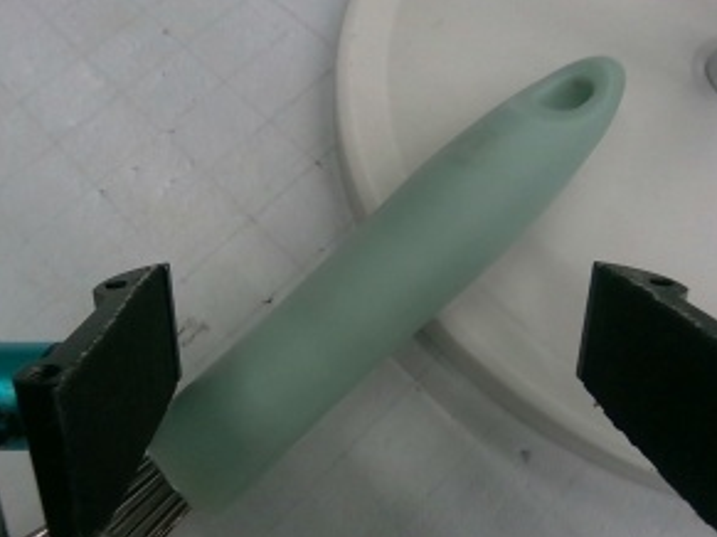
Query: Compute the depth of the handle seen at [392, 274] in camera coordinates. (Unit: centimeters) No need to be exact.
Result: roughly 10 centimetres
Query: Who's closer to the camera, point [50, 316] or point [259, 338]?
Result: point [259, 338]
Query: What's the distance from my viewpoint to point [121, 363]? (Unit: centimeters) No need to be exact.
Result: roughly 7 centimetres
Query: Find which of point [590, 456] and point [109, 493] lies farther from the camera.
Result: point [590, 456]
